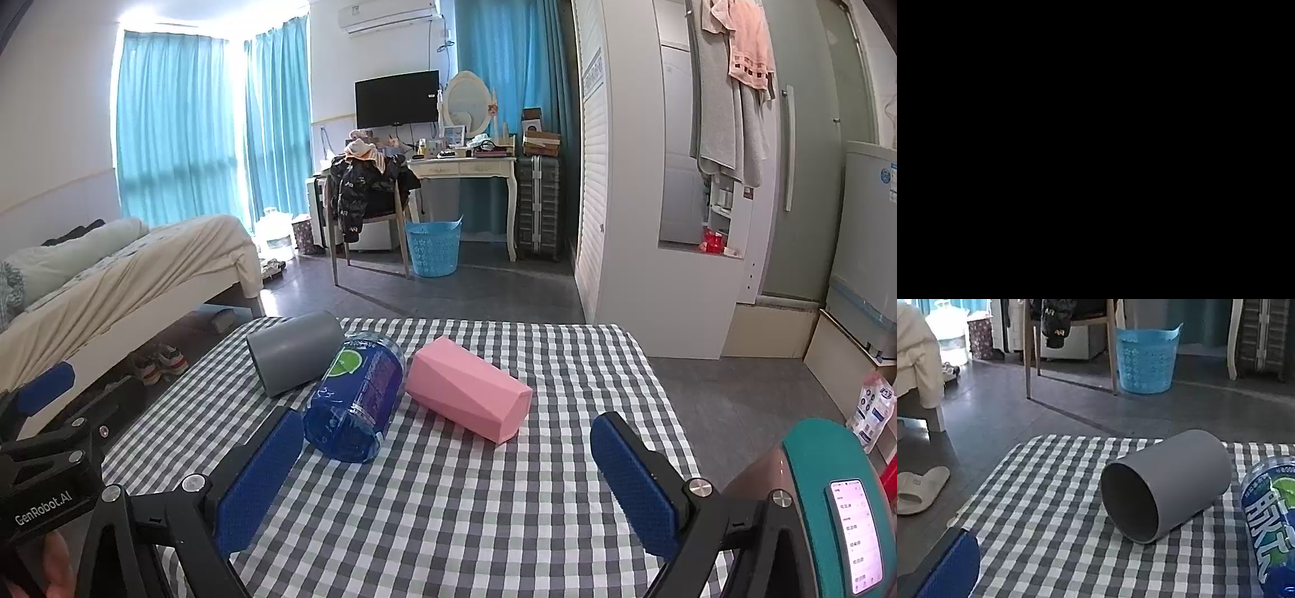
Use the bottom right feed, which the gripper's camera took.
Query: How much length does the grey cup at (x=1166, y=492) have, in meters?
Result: 0.118 meters.
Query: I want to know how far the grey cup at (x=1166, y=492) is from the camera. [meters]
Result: 0.300 meters.
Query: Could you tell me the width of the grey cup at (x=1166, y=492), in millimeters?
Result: 69 millimeters.
